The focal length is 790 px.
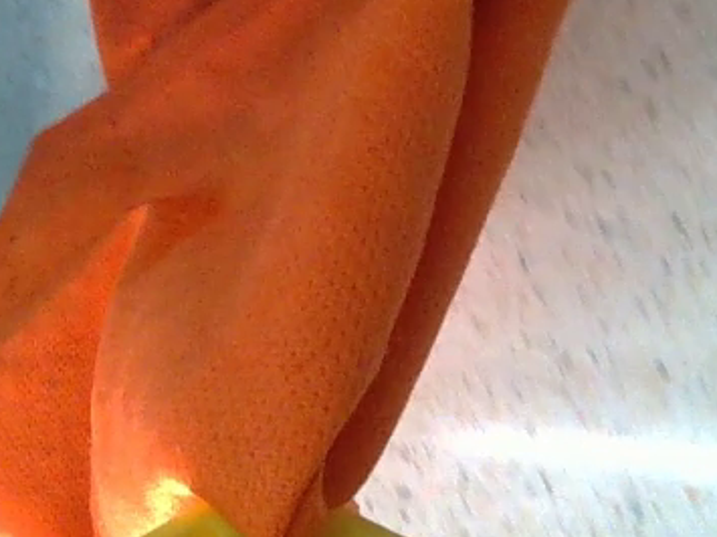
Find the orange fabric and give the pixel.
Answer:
(281, 223)

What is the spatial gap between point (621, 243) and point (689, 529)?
0.265ft

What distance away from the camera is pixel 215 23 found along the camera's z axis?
225 mm

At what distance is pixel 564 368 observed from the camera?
0.239 m

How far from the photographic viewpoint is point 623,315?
0.225 meters

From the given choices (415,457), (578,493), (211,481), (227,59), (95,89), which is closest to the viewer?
(211,481)

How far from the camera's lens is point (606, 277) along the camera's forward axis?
0.225m

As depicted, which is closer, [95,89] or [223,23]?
[223,23]

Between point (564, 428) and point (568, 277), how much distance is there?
0.046 m

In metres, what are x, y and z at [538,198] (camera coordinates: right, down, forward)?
(0.050, -0.020, 0.231)

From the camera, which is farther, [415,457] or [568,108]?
[415,457]

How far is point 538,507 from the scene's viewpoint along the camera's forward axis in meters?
0.254

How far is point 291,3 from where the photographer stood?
0.695 feet

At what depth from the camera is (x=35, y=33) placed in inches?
13.82

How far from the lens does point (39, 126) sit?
36.4 cm

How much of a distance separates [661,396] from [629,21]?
10.0 centimetres

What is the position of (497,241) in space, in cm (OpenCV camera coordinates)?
(4.1, -0.8, 24.1)

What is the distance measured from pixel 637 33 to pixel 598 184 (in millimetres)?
40
